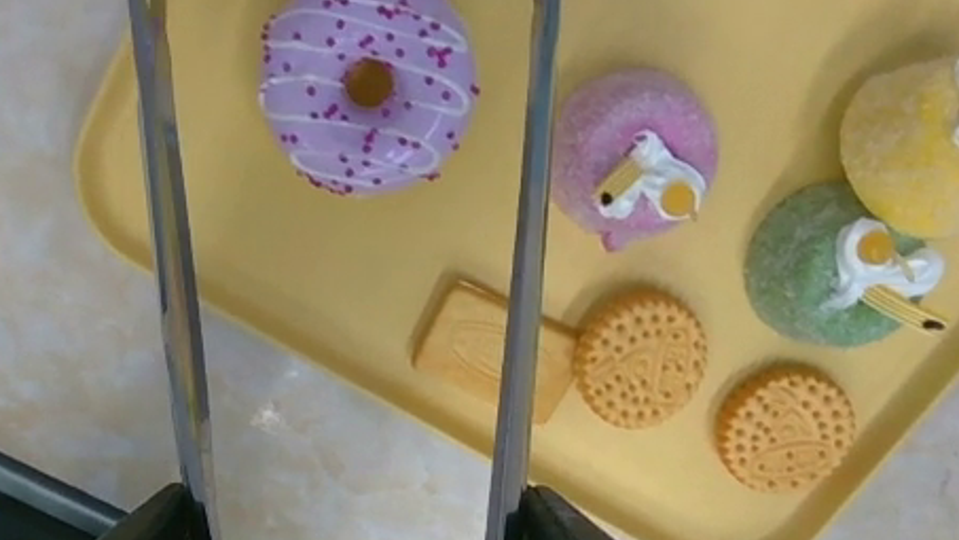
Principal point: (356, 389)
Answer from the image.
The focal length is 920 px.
**Question:** Describe the purple donut's position with the gripper's fingertips as the reference point: three values x, y, z in inches, camera axes x right, y down, z forward.
**Answer:** (0.2, -4.8, 4.8)

